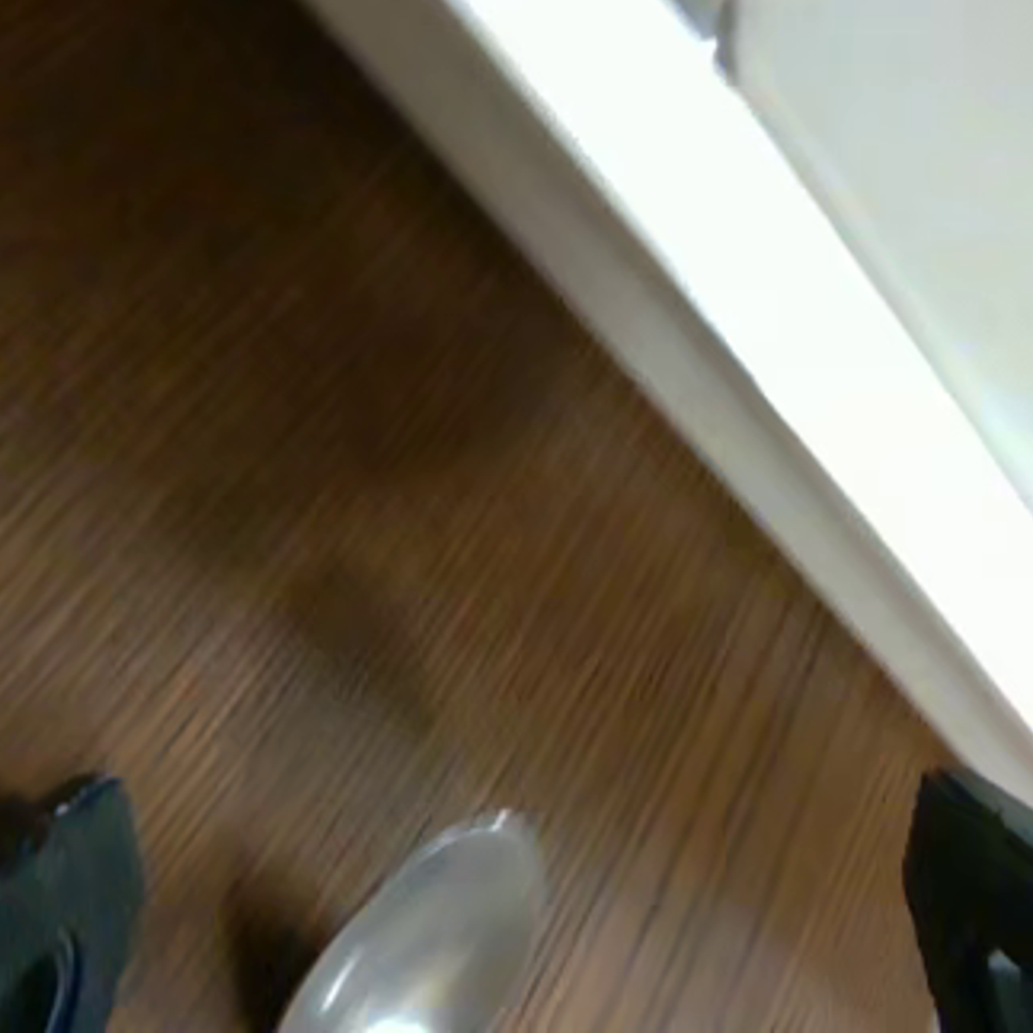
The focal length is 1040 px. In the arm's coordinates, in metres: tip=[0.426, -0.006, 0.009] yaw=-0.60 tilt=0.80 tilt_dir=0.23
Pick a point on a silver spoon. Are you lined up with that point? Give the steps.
Silver spoon: pixel (417, 970)
Spot straight below the gripper: (379, 777)
Error right in the picture ≈ 0.003 m
Error up in the picture ≈ -0.020 m
Picture right, in the arm's axes = (cos(yaw), sin(yaw)) = (cos(-0.60), sin(-0.60)) = (0.825, -0.565)
Picture up, in the arm's axes = (-sin(yaw), cos(yaw)) = (0.565, 0.825)
Move = error right · picture right + error up · picture up = 0.003 · (0.825, -0.565) + (-0.020) · (0.565, 0.825) = (-0.009, -0.018) m
Goal = tip + move = (0.426, -0.006) + (-0.009, -0.018) = (0.417, -0.024) m
Length of the move = √((-0.009)² + (-0.018)²) = 0.02012 m
Lined up (within 0.02 m)? 0.02012 ≥ 0.02, so no
